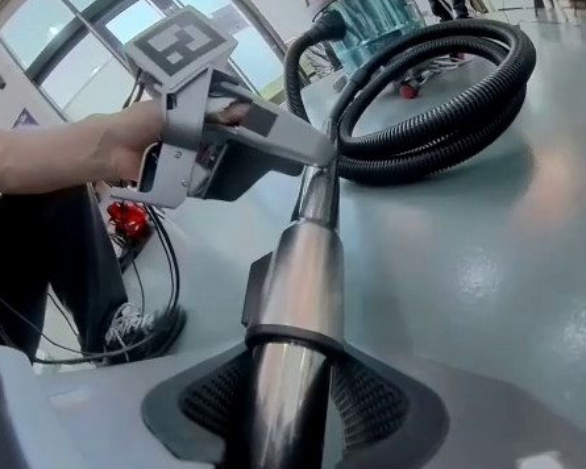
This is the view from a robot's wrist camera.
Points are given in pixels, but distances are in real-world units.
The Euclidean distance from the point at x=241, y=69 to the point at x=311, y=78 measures 0.98 m.
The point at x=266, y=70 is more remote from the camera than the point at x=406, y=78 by 1.81 m.
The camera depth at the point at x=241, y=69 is 2.06 m.
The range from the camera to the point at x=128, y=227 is 1.58 m.
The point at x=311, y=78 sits 2.43 m from the camera.
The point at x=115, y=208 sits 1.52 m from the camera.
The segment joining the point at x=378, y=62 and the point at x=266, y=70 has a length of 2.53 m.
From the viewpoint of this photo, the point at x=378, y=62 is 0.41 m away.
